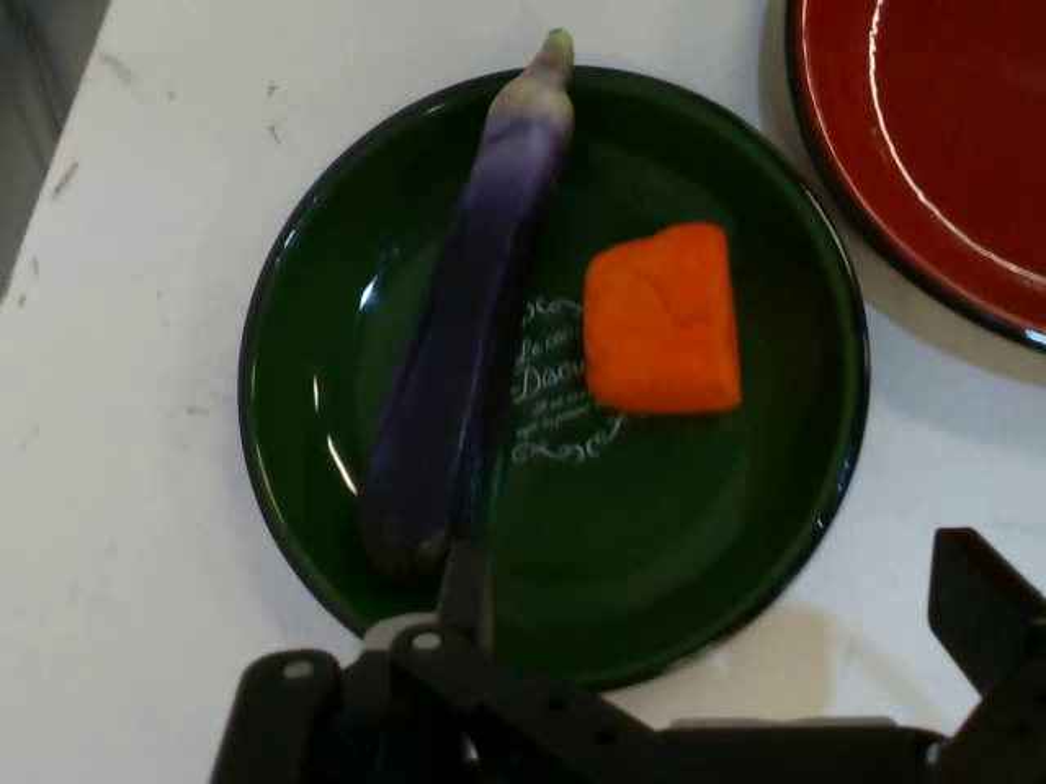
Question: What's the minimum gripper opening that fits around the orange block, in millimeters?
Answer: Just about 49 mm.

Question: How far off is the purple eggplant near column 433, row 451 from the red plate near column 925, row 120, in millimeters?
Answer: My estimate is 214 mm.

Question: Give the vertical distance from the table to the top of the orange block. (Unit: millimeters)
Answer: It reaches 60 mm.

